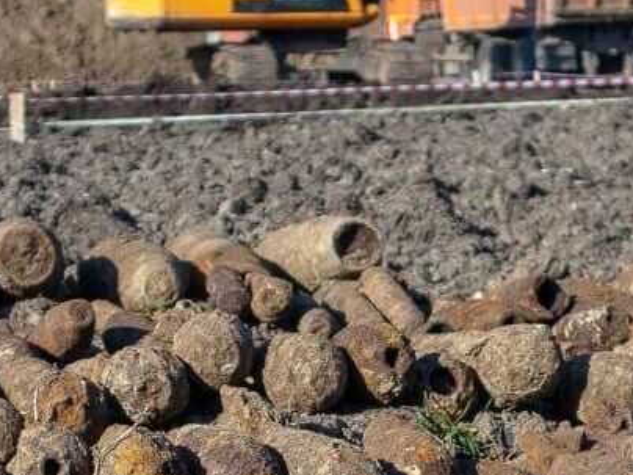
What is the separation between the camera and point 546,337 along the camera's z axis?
6013mm

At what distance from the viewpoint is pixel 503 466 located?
17.0 feet

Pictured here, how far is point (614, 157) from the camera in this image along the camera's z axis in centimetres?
1274

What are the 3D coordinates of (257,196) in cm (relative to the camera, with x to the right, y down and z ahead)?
(-33, -23, 1037)

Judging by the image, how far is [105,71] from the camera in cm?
2616

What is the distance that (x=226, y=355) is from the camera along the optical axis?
5886mm

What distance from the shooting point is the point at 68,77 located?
2589 centimetres

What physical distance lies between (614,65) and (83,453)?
18820mm

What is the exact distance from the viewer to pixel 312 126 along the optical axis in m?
15.1

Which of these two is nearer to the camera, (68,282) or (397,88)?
(68,282)

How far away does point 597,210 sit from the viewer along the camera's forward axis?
10.0 meters

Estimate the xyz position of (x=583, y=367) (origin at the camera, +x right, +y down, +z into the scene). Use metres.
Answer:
(0.87, 0.42, 6.17)

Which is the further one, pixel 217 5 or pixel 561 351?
pixel 217 5

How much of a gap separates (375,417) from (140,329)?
1.17 m

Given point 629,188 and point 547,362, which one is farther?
point 629,188

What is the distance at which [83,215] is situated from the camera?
9255 mm

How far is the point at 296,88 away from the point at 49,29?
7829mm

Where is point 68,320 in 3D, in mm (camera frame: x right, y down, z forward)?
(-844, 283, 6308)

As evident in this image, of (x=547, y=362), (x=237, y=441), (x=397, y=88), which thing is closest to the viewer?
(x=237, y=441)

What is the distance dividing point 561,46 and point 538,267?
46.2 feet

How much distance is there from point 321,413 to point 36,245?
158 cm

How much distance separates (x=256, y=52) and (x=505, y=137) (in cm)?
638

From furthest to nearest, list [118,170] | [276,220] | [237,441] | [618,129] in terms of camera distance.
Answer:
[618,129]
[118,170]
[276,220]
[237,441]
